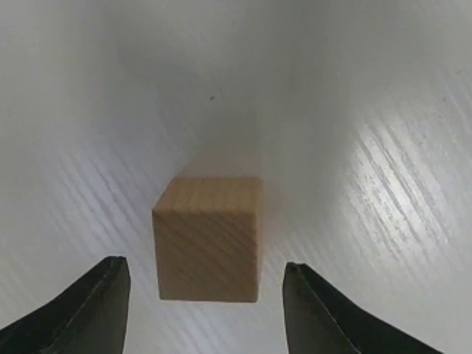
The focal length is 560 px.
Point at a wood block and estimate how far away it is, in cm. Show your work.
Pixel: (205, 216)
Opposite edges: (155, 240), (259, 240)
Apparent size = 259 - 155 = 104 px
Real size ≈ 2.9 cm
Depth = focal length * real size / apparent size = 560 * 2.9 / 104 = 15.6 cm
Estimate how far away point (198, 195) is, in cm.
16.3
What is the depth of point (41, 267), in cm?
20.3
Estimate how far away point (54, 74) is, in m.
0.177
